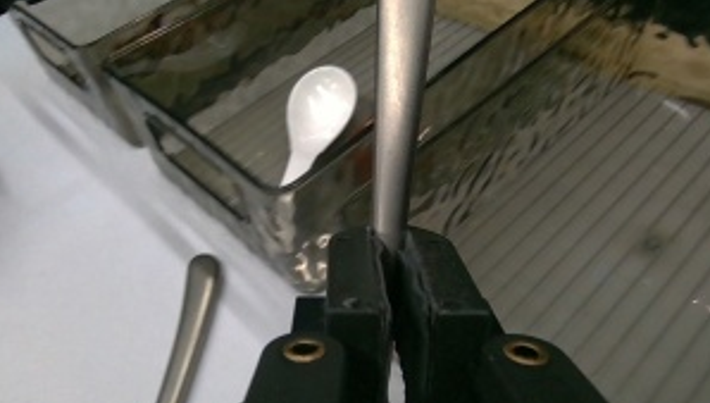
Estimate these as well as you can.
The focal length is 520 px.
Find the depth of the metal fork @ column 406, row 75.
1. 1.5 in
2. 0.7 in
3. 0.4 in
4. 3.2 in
4. 3.2 in
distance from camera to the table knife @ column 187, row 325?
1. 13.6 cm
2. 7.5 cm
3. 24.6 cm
3. 24.6 cm
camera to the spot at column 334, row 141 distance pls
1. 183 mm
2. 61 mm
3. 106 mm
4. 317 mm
4. 317 mm
